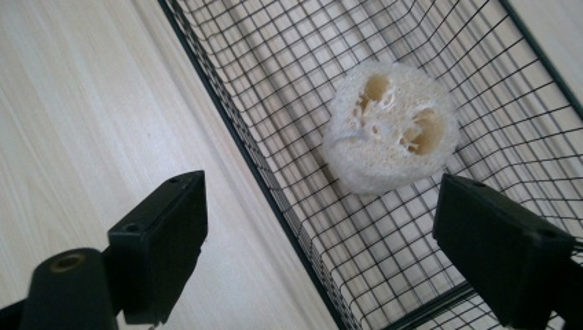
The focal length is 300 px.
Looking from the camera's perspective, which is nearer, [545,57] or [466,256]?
[466,256]

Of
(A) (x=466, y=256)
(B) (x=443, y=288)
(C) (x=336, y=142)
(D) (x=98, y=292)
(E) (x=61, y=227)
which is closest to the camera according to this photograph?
(D) (x=98, y=292)

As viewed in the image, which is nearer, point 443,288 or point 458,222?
point 458,222

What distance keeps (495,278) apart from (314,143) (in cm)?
15.9

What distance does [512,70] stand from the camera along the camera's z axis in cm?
21.3

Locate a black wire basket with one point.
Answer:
(235, 138)

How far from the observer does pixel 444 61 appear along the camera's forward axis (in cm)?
21.7

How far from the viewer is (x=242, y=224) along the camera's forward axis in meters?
0.219

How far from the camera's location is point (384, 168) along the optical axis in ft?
0.428

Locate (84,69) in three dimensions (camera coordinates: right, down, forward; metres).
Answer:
(-0.165, -0.076, 0.237)

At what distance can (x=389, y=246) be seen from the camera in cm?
21.1

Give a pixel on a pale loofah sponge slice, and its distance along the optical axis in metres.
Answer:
(391, 124), 0.135 metres

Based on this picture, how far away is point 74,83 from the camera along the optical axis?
0.237 meters

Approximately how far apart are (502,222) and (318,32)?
196 mm

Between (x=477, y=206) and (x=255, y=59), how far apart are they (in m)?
0.192

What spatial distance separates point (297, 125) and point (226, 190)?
2.82 inches

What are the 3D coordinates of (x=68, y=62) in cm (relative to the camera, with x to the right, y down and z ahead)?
(-17.9, -8.2, 23.9)

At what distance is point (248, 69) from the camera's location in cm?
22.9

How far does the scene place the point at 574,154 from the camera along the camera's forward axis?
206 mm
